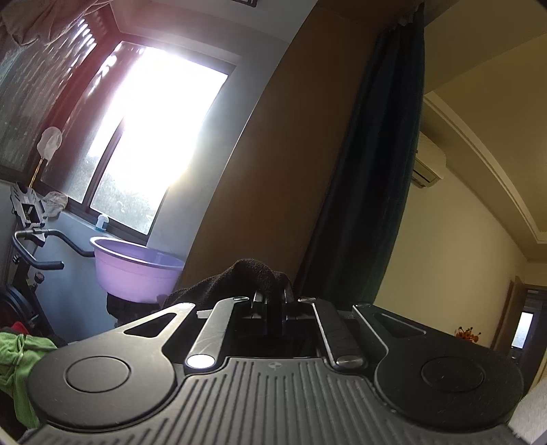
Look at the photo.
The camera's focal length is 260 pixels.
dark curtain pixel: 369,171
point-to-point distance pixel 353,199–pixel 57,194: 153.9 centimetres.
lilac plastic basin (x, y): 137,270
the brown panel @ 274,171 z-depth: 73.0 centimetres.
